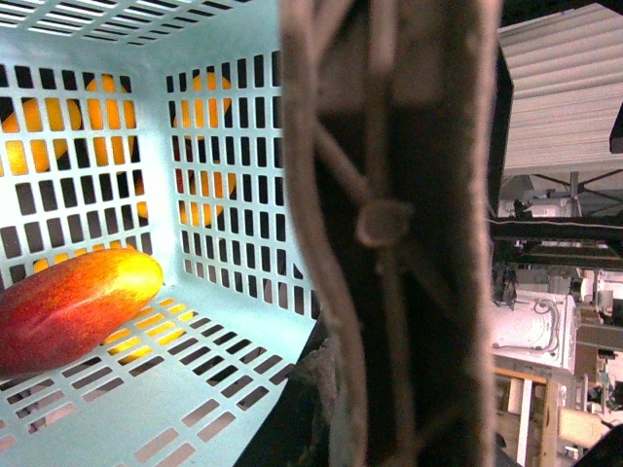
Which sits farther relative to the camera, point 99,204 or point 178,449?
point 99,204

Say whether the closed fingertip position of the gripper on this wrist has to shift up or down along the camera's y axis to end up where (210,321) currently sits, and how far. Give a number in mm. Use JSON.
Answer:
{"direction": "down", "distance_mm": 44}

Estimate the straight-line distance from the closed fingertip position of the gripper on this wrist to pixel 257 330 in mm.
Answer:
206

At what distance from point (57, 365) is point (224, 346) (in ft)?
0.34

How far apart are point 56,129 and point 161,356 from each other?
169 mm

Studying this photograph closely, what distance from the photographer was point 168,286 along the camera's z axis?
1.143 ft

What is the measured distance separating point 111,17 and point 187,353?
0.694 ft

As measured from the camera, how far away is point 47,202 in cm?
26.3

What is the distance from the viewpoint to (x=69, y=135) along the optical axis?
10.24 inches

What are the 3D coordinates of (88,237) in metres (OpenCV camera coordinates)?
(-0.165, -0.001, 0.286)

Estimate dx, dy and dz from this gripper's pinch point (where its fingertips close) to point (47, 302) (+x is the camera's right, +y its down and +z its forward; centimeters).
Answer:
(-16.1, 1.5, 11.9)

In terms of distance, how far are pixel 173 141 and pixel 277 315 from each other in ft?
0.54

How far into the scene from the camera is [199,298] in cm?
33.1

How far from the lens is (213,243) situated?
32.5cm

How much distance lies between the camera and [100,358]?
26.2 centimetres

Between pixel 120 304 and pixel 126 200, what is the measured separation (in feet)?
0.29

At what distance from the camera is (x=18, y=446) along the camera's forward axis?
0.663ft

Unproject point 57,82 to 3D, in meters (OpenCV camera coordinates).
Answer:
(-0.164, -0.102, 0.249)

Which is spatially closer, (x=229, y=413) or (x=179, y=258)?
(x=229, y=413)

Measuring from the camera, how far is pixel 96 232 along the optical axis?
29.2cm

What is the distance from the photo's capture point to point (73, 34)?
9.34 inches

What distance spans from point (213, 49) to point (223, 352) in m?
0.21

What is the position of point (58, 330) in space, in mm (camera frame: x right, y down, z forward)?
(-146, 53, 223)

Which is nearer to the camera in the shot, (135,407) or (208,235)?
(135,407)
